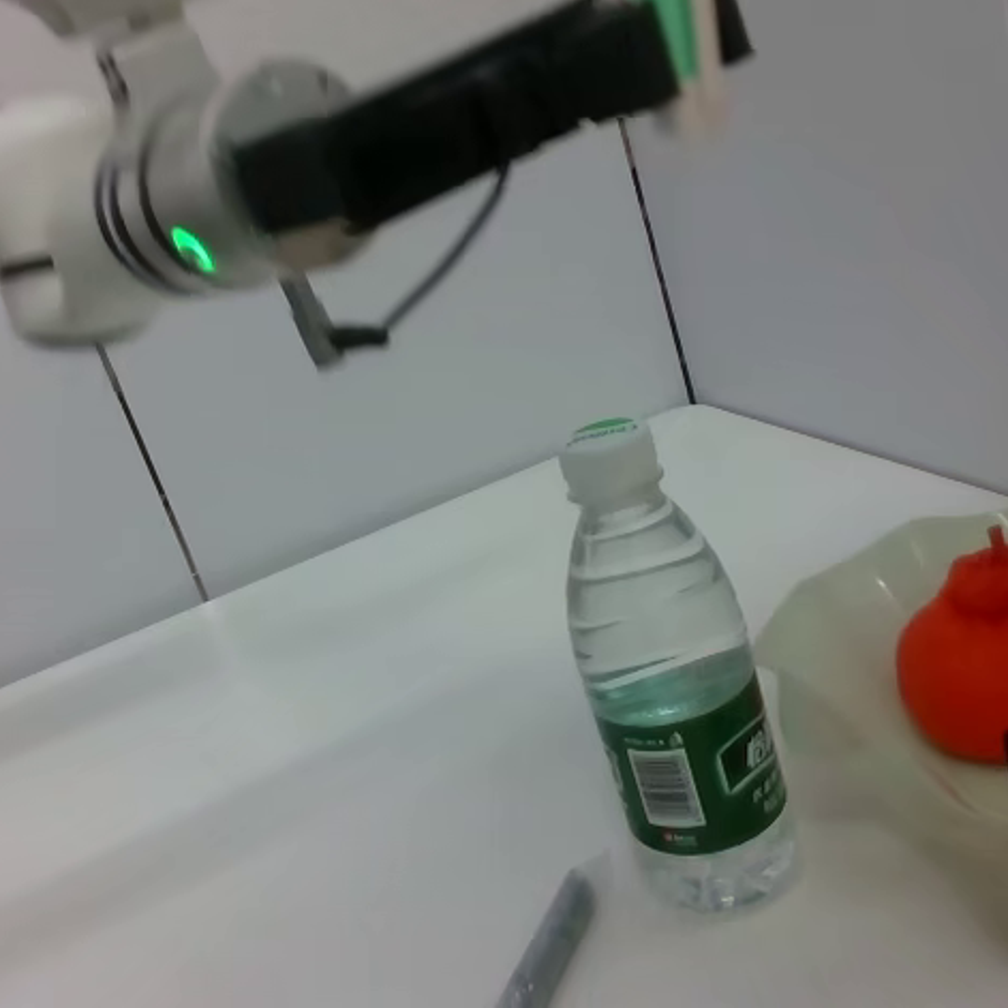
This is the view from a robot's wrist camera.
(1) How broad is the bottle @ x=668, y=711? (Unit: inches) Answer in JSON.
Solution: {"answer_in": 2.3}
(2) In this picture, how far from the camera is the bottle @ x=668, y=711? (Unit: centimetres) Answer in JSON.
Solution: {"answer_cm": 43.6}
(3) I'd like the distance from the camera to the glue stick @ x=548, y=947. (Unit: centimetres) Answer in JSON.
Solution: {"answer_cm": 45.7}
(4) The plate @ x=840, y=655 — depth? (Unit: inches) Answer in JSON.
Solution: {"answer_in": 21.0}
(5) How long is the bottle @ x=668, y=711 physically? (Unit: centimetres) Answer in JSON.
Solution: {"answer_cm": 17.9}
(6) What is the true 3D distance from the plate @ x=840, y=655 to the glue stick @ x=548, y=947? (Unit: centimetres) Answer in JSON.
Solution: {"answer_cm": 17.3}
